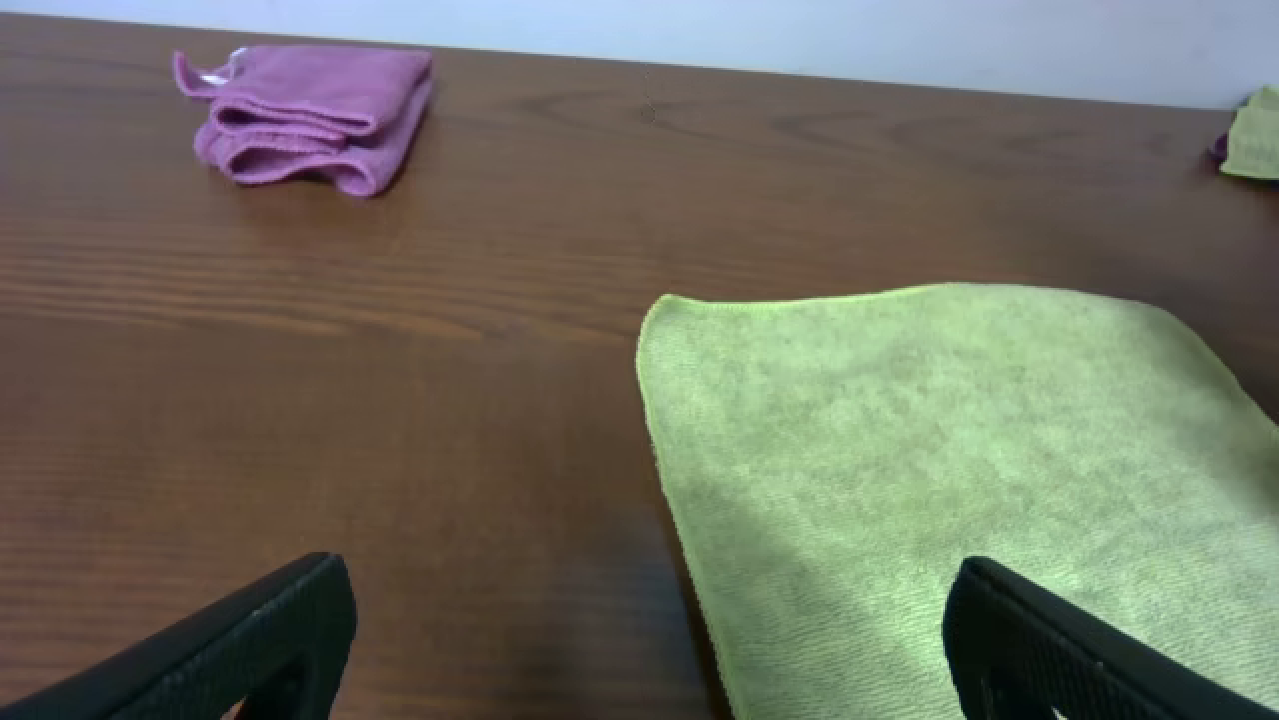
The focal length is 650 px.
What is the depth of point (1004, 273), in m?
0.397
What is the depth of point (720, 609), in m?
0.231
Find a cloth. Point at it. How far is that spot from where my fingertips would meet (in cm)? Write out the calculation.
Where the fingertips would meet: pixel (638, 591), depth ≈ 9.5 cm
Cloth: pixel (316, 107), depth ≈ 36.6 cm
Forward = object depth - fingertip depth = 36.6 - 9.5 = 27.1 cm
Right of the fingertips ≈ -18.5 cm
Down from the fingertips ≈ -17.8 cm
Distance = √(forward² + right² + down²) = √(27.1² + (-18.5)² + (-17.8)²) = 37.3 cm
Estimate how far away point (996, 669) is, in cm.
8.3
